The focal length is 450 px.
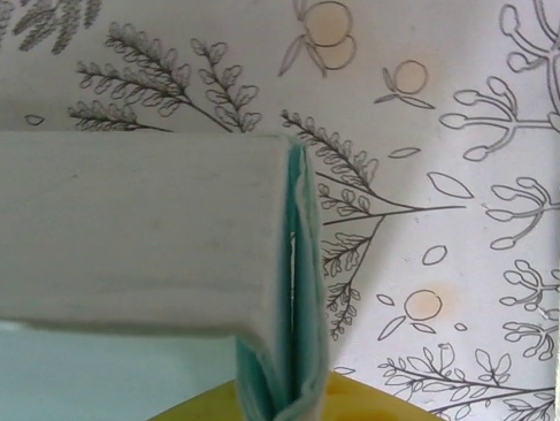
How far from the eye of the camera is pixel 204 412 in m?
0.07

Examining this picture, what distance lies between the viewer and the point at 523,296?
0.11m

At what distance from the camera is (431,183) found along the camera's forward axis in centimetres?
10.1

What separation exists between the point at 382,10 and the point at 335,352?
0.270 feet

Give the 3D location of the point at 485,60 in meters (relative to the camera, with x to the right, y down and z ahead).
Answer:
(0.042, -0.031, 0.092)

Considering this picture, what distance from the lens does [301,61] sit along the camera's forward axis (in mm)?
95

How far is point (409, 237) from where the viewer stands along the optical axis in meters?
0.11

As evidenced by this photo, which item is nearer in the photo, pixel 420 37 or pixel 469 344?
pixel 420 37

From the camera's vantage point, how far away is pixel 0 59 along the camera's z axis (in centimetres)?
9.9

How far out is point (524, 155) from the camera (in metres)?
0.10

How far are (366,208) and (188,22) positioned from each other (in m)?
0.06

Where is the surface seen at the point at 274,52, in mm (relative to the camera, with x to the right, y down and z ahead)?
(-1, -33, 95)

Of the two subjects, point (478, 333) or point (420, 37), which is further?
point (478, 333)

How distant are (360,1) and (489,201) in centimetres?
5.2

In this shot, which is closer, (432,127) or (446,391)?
(432,127)

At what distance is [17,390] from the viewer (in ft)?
0.41

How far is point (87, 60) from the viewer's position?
9.8cm

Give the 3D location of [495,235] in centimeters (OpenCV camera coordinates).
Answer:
(5.0, 0.6, 10.4)

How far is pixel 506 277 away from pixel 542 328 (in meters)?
0.02

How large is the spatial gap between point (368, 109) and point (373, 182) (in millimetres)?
16

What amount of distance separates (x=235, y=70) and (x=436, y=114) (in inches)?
1.73
